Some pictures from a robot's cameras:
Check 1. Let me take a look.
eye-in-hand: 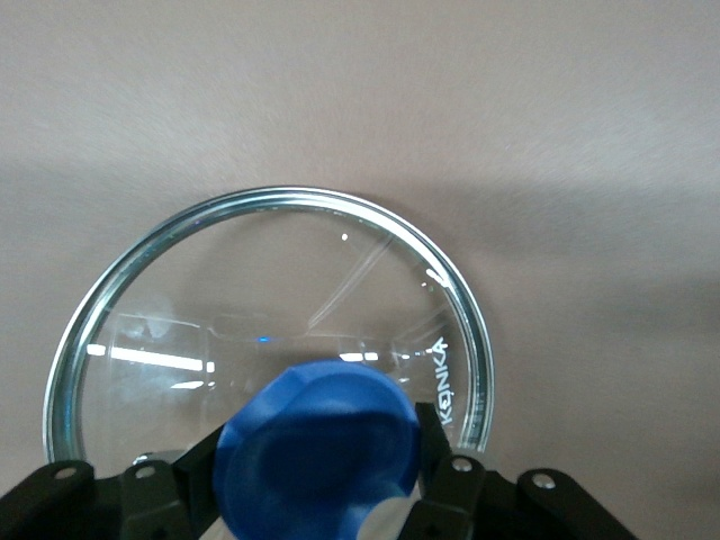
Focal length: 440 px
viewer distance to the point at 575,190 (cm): 19.5
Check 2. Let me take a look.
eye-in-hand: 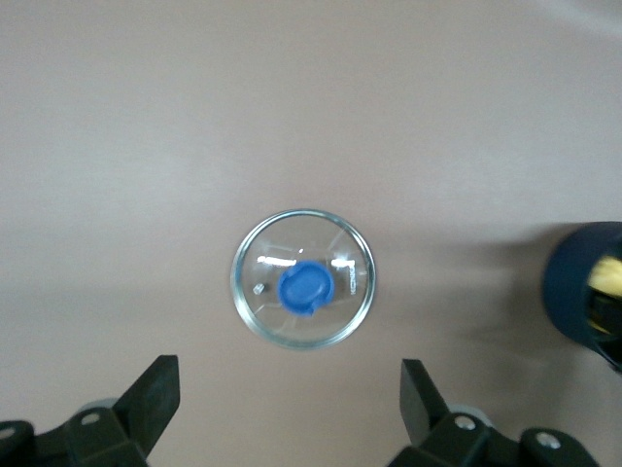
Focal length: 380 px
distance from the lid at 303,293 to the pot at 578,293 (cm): 29.7
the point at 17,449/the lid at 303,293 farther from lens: lid at 303,293
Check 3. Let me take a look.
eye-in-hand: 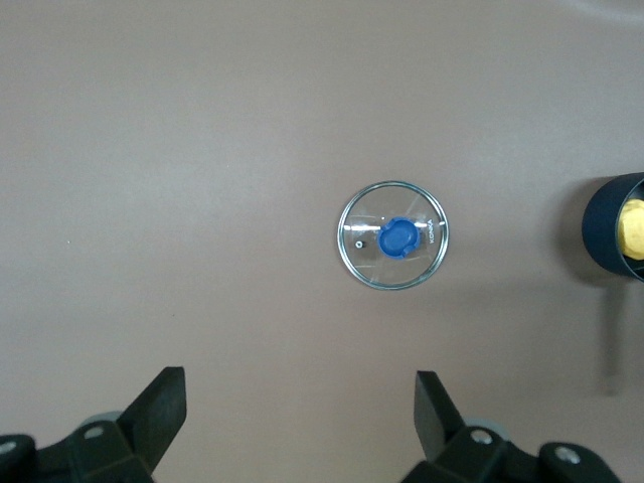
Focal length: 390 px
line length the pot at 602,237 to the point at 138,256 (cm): 70.8
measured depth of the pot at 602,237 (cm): 56.0
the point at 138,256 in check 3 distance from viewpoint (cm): 62.9
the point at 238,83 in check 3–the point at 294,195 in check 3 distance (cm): 19.4
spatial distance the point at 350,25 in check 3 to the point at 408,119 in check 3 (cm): 16.7
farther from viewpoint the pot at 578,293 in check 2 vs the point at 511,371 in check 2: point at 511,371 in check 2
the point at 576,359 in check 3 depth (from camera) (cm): 62.4
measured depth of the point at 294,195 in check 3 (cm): 61.5
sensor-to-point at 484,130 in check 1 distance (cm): 19.0
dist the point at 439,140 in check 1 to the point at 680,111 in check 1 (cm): 10.6
